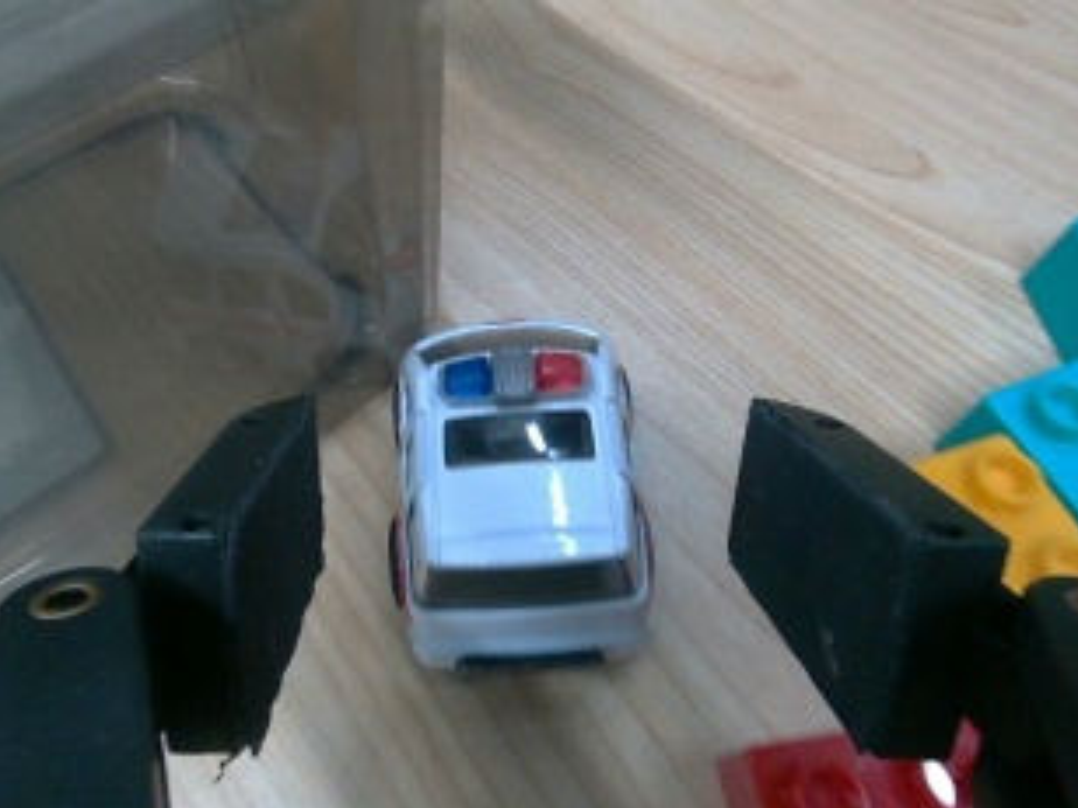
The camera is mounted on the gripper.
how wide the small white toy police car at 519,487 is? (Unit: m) roughly 0.028 m
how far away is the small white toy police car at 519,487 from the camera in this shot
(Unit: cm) 9.2 cm or so.
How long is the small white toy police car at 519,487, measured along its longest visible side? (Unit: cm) around 4.6 cm
